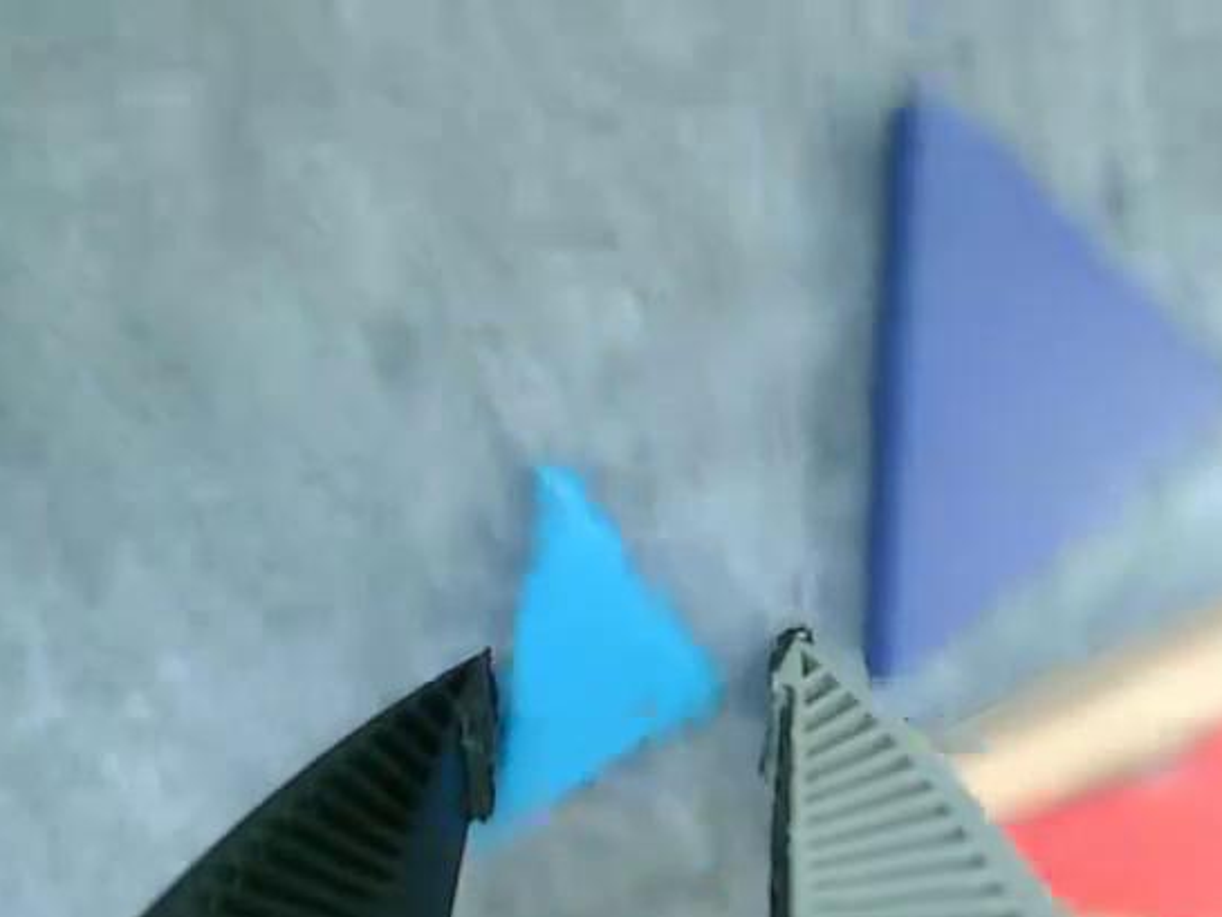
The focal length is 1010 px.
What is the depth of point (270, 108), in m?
0.109
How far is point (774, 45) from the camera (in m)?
0.105
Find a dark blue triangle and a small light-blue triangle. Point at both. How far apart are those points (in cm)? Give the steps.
Dark blue triangle: at (1021, 404), depth: about 11.3 cm
Small light-blue triangle: at (586, 653), depth: about 12.5 cm
Gap in the image plane: about 5.6 cm
Depth gap = 12.5 - 11.3 = 1.2 cm
Straight-line distance = sqrt(gap in the image plane^2 + depth gap^2) = sqrt(5.6^2 + 1.2^2) = 5.7 cm
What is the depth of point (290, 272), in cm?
11.4
